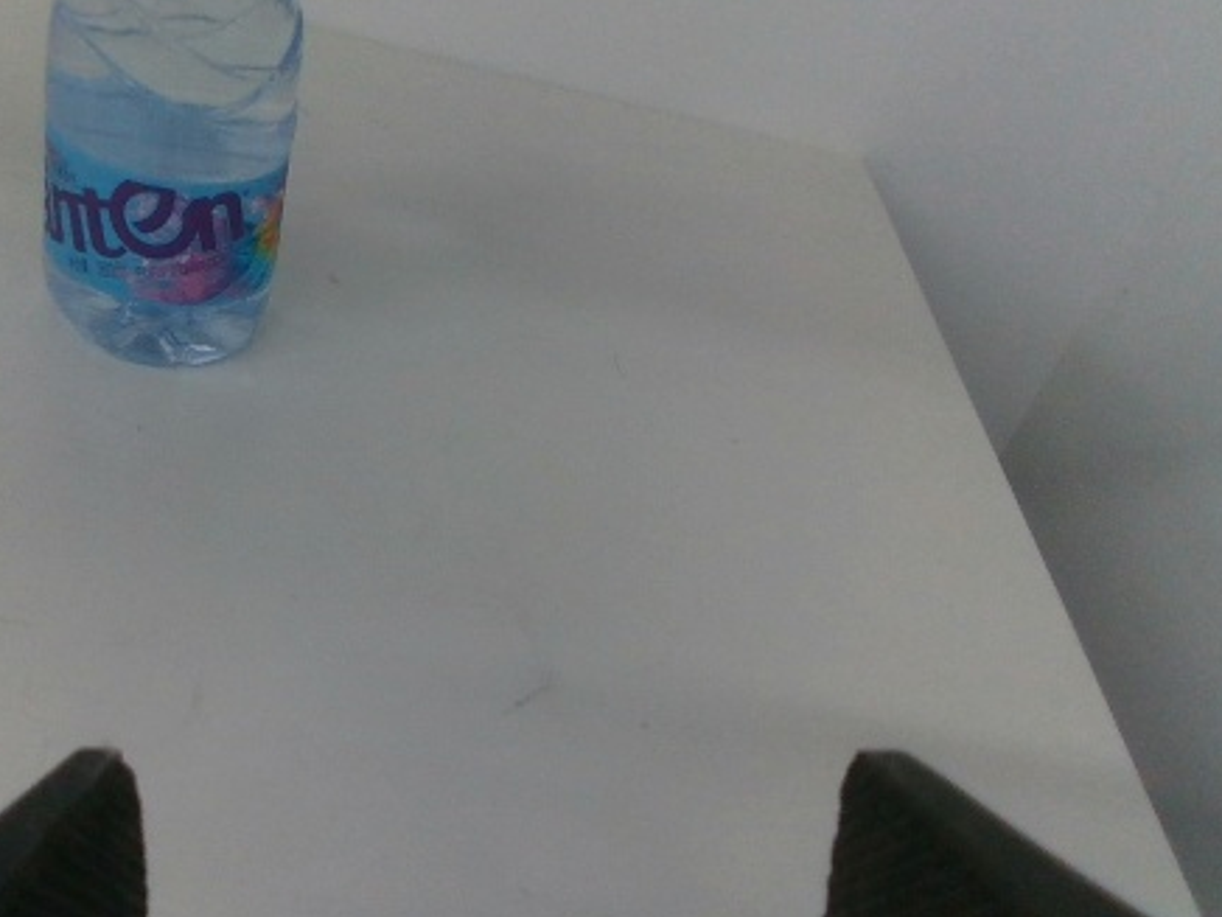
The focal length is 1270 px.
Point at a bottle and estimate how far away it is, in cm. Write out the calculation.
Pixel: (175, 186)
Edges: (46, 175), (284, 180)
Size in pixels = √((284 − 46)² + (180 − 175)²) = 238 px
True size ≈ 6.4 cm
Distance from the camera = focal length × true size ÷ size in pixels = 1270 × 6.4 ÷ 238 = 34.2 cm
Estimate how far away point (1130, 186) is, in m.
0.607
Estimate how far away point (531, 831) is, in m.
0.279
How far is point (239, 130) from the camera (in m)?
0.334
